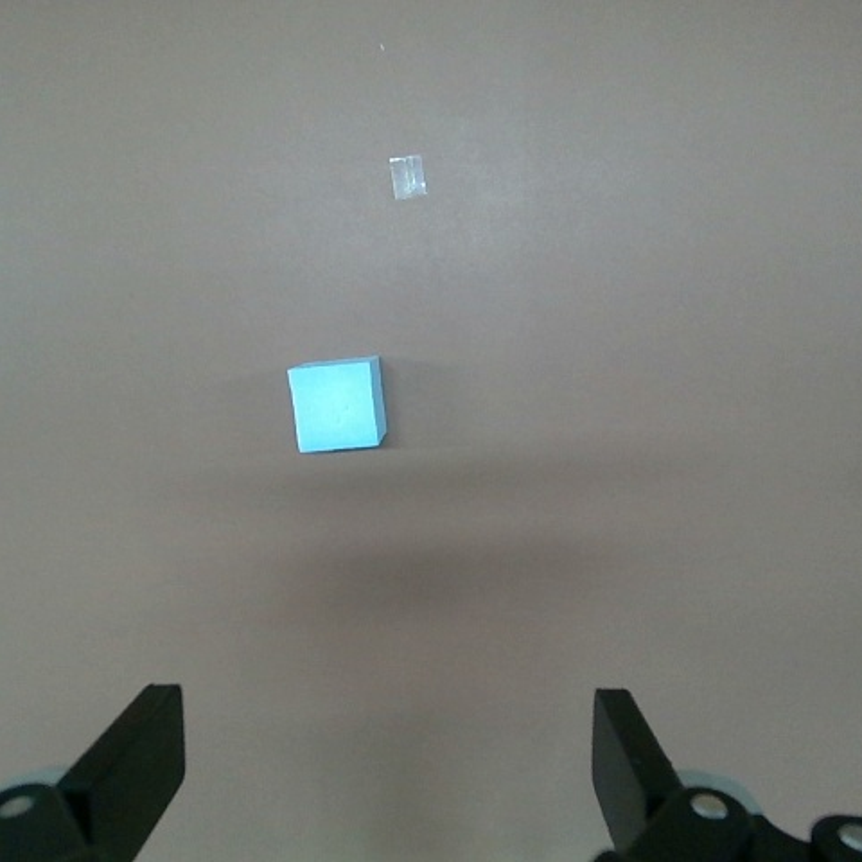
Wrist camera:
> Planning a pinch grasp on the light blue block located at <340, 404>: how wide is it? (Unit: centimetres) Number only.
6.3
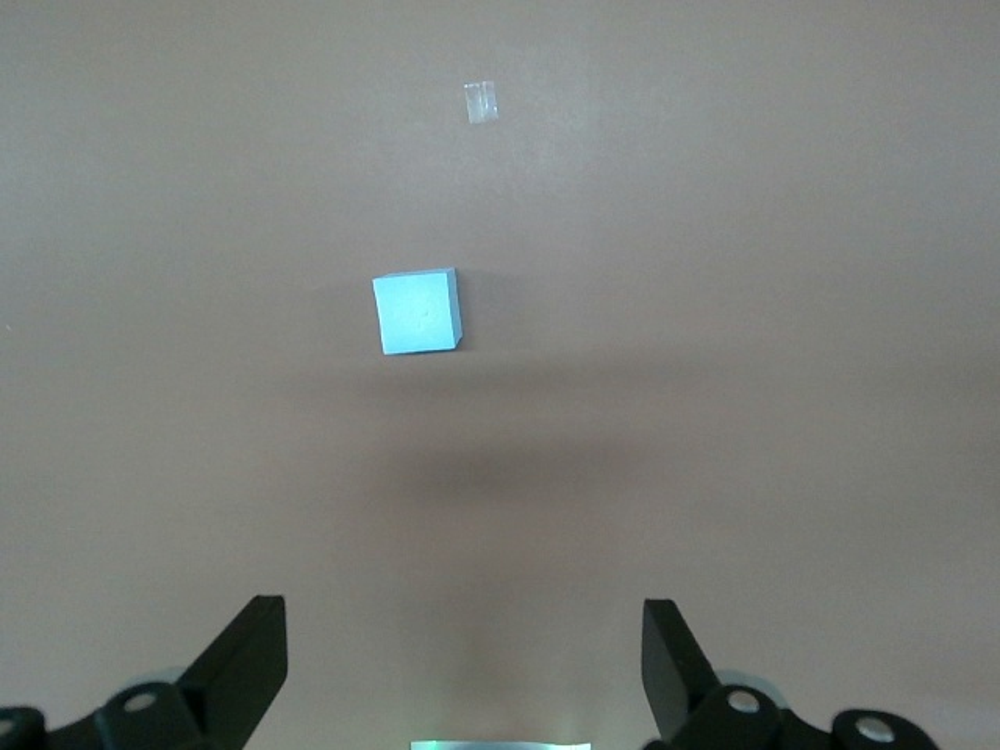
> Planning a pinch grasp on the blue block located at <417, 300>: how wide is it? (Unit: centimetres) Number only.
6.4
